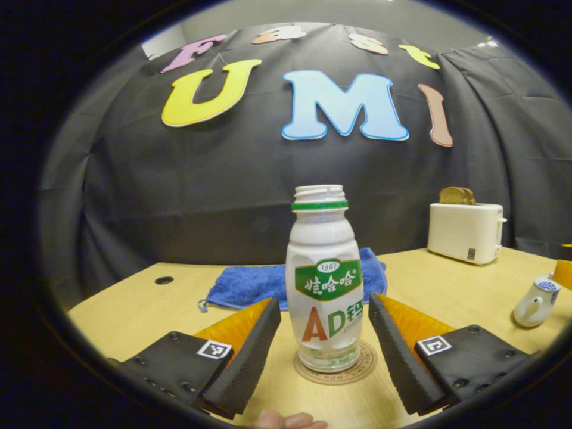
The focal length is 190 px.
The z-distance from the camera to pixel [291, 265] is 0.118 m.
The camera is separated from pixel [298, 161] by 0.493 m.
Along the camera's viewing axis, pixel [311, 353] is 0.117 m out.
Weighing pixel [328, 317] against pixel [305, 163] for camera distance, the nearer is pixel [328, 317].
From the viewpoint of this photo, pixel [433, 258] is 0.404 m away.
